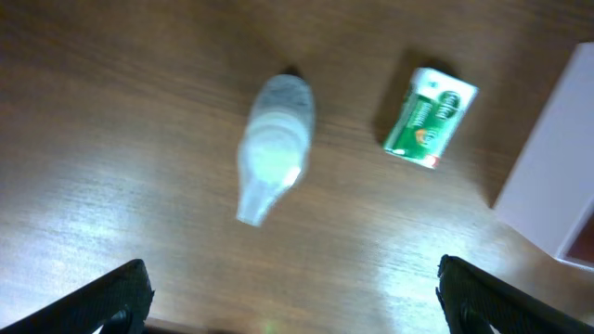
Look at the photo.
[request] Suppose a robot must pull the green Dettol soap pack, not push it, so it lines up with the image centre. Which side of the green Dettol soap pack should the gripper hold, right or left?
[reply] left
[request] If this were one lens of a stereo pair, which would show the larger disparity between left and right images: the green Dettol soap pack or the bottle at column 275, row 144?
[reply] the bottle
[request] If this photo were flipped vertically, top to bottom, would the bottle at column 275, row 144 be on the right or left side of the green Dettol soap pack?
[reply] left
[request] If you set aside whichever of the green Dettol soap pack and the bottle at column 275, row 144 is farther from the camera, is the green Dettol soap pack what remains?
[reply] no
